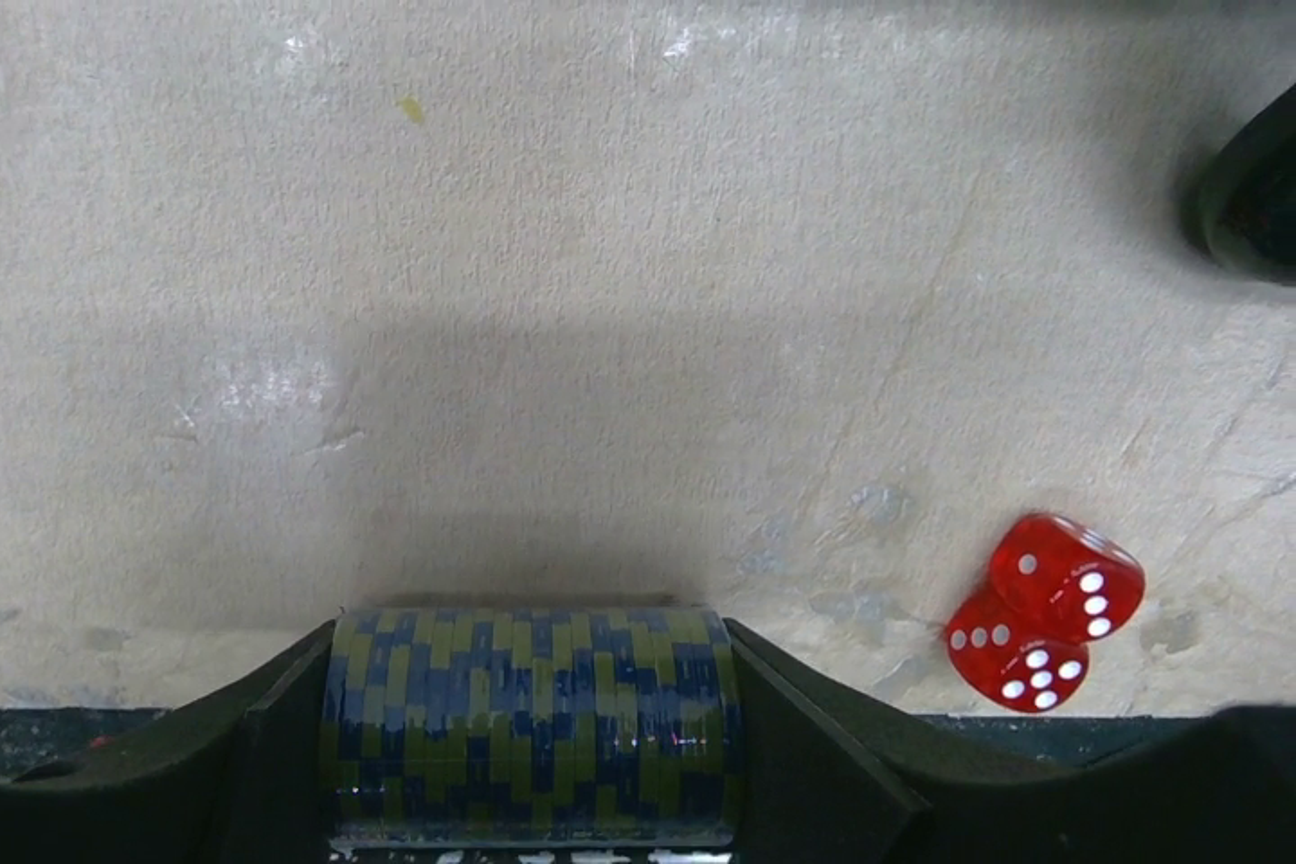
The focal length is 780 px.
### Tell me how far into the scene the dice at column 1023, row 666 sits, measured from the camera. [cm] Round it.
15 centimetres

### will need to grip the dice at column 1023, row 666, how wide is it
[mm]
16 millimetres

